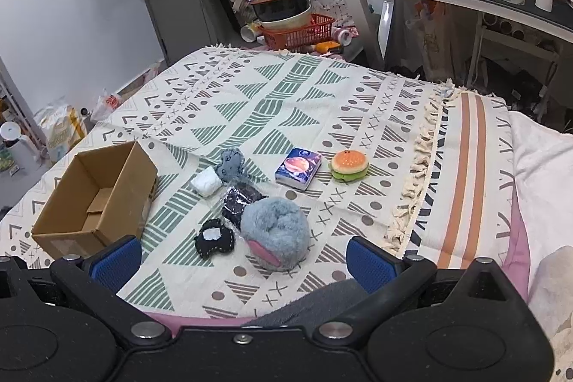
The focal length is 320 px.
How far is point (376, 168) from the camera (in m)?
0.478
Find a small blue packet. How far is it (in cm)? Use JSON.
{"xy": [298, 168], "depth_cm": 47.7}
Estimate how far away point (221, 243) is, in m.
0.425
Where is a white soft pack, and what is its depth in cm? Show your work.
Location: (206, 181)
Opposite edges: (195, 191), (217, 175)
Apparent size = √((217 - 195)² + (191 - 175)²) = 27 px
Actual size ≈ 4.2 cm
Depth = focal length · actual size / apparent size = 320 · 4.2 / 27 = 49.8 cm
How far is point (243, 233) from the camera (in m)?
0.385
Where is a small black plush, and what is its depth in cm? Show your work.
Location: (214, 238)
Opposite edges: (195, 242), (233, 232)
Apparent size = √((233 - 195)² + (242 - 232)²) = 39 px
Actual size ≈ 5.5 cm
Depth = focal length · actual size / apparent size = 320 · 5.5 / 39 = 45.1 cm
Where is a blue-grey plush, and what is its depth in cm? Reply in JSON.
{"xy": [231, 161], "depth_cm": 49.9}
